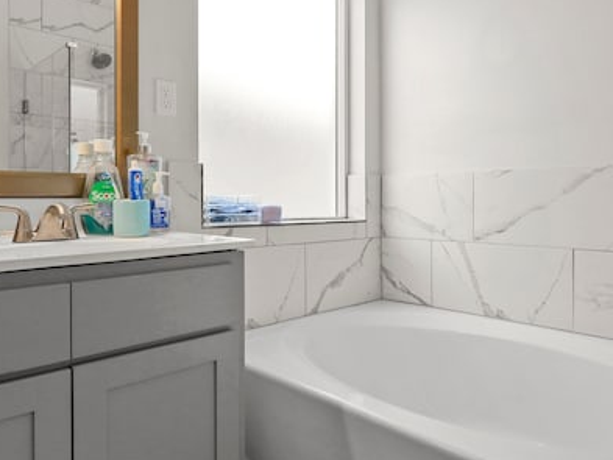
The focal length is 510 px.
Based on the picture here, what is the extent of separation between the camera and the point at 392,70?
2222 millimetres

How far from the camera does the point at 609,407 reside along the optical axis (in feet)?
4.61

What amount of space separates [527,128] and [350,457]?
4.16ft

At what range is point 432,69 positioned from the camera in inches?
80.6

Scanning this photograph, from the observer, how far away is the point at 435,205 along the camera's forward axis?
6.78ft

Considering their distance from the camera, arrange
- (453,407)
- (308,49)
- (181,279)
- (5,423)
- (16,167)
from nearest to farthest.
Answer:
(5,423) → (181,279) → (16,167) → (453,407) → (308,49)

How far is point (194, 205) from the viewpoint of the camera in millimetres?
1655

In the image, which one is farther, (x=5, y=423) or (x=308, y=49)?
(x=308, y=49)

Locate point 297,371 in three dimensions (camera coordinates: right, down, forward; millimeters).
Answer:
(-22, 377, 1386)

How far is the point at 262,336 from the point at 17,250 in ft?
2.86

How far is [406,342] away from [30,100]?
4.57 feet

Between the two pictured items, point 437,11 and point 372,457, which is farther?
point 437,11

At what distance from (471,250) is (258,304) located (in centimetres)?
84

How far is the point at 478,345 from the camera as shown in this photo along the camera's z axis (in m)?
1.72

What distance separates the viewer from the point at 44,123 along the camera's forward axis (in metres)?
1.36

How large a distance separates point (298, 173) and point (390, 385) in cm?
95

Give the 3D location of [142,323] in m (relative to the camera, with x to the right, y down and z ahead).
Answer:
(-0.32, 0.18, 1.04)

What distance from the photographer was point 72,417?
95 centimetres

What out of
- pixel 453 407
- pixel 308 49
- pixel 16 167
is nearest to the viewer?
pixel 16 167

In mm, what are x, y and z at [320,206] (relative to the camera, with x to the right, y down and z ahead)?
(67, -108, 2291)

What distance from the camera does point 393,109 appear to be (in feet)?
7.30

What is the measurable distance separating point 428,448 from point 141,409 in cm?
56

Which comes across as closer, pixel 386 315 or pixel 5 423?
pixel 5 423
